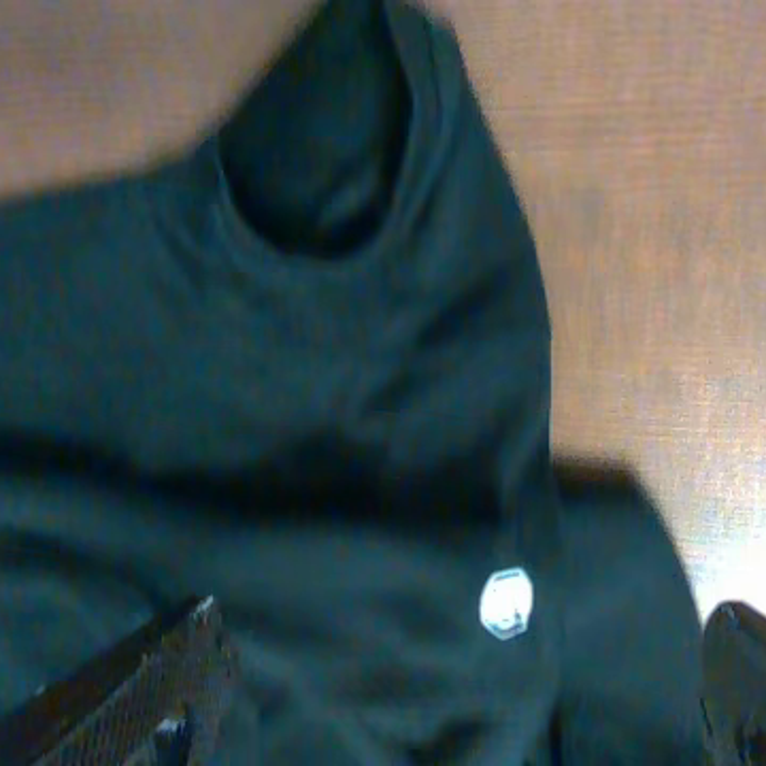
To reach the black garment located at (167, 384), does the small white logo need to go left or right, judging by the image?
left

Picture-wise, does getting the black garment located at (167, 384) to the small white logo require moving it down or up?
down

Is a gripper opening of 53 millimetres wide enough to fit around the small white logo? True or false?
true

